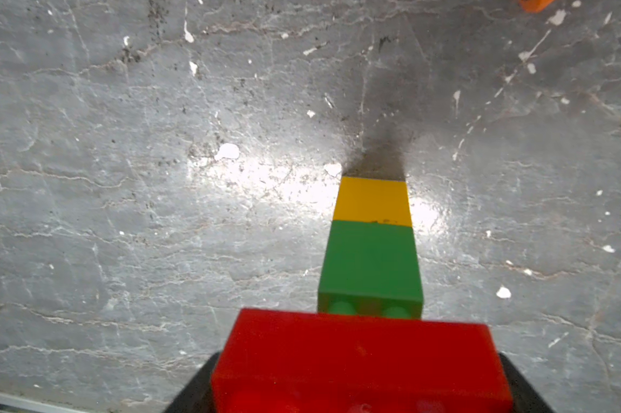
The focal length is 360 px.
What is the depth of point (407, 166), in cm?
17.4
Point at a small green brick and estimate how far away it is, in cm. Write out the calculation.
Pixel: (371, 269)
Opposite edges: (323, 266), (419, 272)
Size in the image = √((419 - 323)² + (272 - 266)²) = 96 px
Real size ≈ 3.1 cm
Depth = focal length × real size / size in the image = 360 × 3.1 / 96 = 11.6 cm
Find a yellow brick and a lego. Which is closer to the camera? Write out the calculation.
Yellow brick: at (371, 201), depth ≈ 15.6 cm
Lego: at (375, 401), depth ≈ 7.8 cm
Compare the depths: 7.8 < 15.6
Closer to the camera: lego
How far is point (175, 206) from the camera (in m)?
0.188
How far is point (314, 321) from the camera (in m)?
0.092
